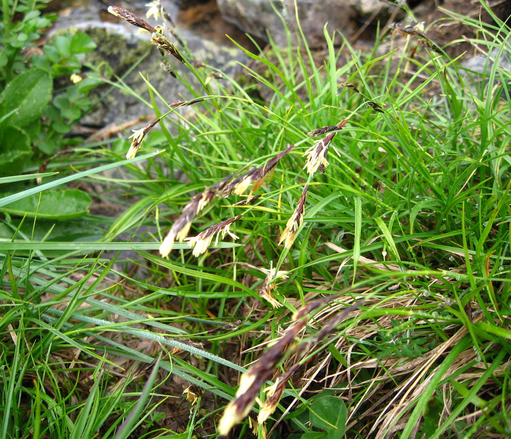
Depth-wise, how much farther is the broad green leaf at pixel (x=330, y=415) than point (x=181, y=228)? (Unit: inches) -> about 2.0 in
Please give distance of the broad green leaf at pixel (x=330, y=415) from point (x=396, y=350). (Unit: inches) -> about 1.3 in
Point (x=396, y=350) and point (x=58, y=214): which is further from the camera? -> point (x=58, y=214)
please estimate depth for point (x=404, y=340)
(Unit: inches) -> about 7.0 in
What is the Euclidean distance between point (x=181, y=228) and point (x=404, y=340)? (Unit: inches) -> about 3.8 in
